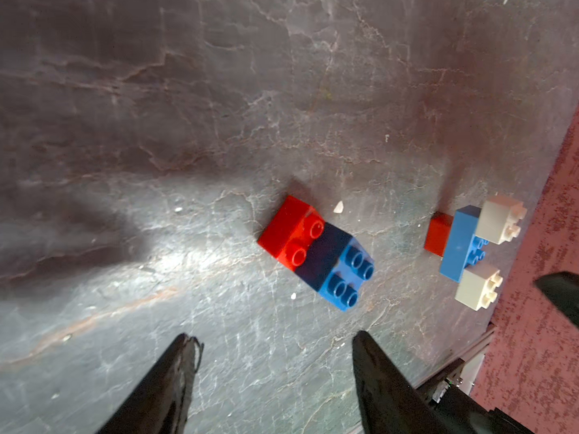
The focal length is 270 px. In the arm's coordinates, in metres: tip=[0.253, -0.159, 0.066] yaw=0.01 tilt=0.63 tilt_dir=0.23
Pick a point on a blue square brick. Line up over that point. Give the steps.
Blue square brick: pixel (338, 266)
Spot straight below the gripper: (209, 268)
Error right in the picture ≈ 0.051 m
Error up in the picture ≈ 0.001 m
Picture right, in the arm's axes = (cos(yaw), sin(yaw)) = (cos(0.01), sin(0.01)) = (1.000, 0.010)
Picture up, in the arm's axes = (-sin(yaw), cos(yaw)) = (-0.010, 1.000)
Move = error right × picture right + error up × picture up = 0.051 × (1.000, 0.010) + 0.001 × (-0.010, 1.000) = (0.051, 0.002) m
Goal = tip + move = (0.253, -0.159) + (0.051, 0.002) = (0.304, -0.157) m
Distance to move = √(0.051² + 0.002²) = 0.051 m
Lined up before the move (within 0.02 m)? 0.051 ≥ 0.02, so no
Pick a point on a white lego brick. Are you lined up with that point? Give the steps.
White lego brick: pixel (503, 211)
Spot straight below the gripper: (209, 268)
Error right in the picture ≈ 0.233 m
Error up in the picture ≈ -0.010 m (as if seen from straight overhead; perspective puts the point's pixel above the landing spot)
Picture right, in the arm's axes = (cos(yaw), sin(yaw)) = (cos(0.01), sin(0.01)) = (1.000, 0.010)
Picture up, in the arm's axes = (-sin(yaw), cos(yaw)) = (-0.010, 1.000)
Move = error right × picture right + error up × picture up = 0.233 × (1.000, 0.010) + (-0.010) × (-0.010, 1.000) = (0.233, -0.008) m
Goal = tip + move = (0.253, -0.159) + (0.233, -0.008) = (0.486, -0.167) m
Distance to move = √(0.233² + (-0.008)²) = 0.233 m
Lined up (within 0.02 m)? 0.233 ≥ 0.02, so no
